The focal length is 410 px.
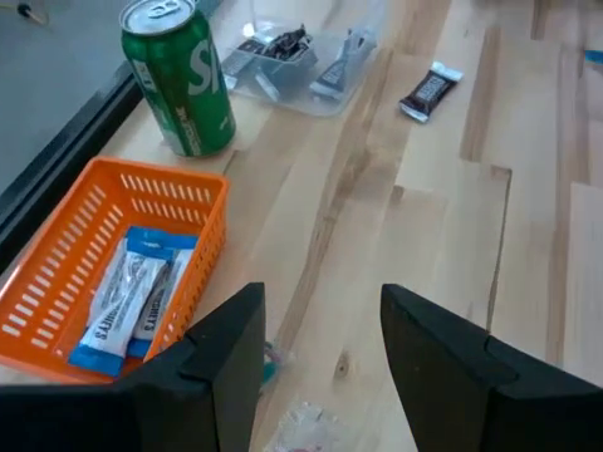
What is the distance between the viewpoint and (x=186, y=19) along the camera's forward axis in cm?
27.1

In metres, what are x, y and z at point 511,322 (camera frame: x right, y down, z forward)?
(0.138, 0.063, 0.270)

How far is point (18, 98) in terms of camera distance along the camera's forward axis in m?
1.744

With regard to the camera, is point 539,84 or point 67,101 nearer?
point 539,84

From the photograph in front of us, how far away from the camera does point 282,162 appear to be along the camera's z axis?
357 millimetres

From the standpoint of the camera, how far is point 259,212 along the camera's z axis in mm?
330

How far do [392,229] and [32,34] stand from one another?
2.420 meters

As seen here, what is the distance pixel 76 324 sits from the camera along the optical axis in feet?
0.924

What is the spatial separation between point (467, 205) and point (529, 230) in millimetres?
46

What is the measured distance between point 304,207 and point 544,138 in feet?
0.703

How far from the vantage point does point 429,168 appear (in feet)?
1.125

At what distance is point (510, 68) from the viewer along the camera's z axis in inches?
15.88

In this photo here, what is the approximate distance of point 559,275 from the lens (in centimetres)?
28.5

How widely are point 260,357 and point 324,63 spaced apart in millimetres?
367

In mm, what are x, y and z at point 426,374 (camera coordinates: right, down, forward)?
(24, 29, 79)

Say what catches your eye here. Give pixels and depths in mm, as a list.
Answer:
- orange basket (70, 283): 284 mm

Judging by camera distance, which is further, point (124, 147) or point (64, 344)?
point (124, 147)

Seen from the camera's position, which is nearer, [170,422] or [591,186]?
[170,422]
